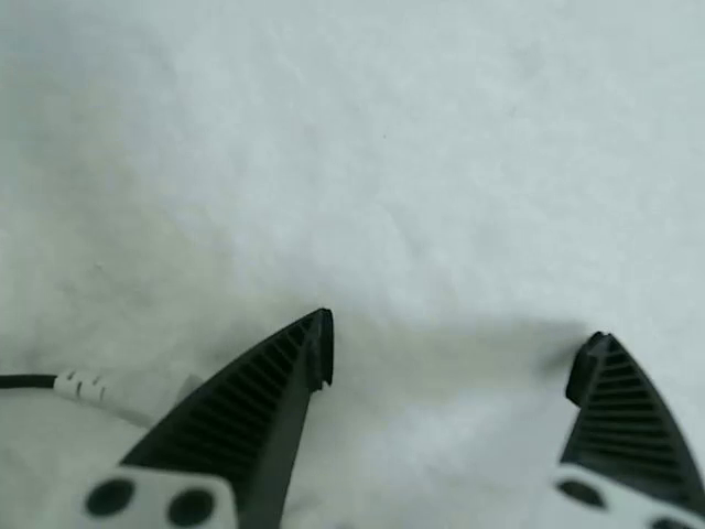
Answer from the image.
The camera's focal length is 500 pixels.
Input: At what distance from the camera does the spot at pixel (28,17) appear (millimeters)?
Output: 124 millimeters
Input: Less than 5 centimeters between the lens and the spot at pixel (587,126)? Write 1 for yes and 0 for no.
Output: 0
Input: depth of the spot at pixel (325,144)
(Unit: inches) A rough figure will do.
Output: 5 inches
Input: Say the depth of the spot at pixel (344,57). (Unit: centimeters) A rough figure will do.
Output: 12 centimeters
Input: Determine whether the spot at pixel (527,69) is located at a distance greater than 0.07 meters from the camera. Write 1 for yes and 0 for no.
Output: 1
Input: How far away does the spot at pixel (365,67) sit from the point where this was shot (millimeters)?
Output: 120 millimeters
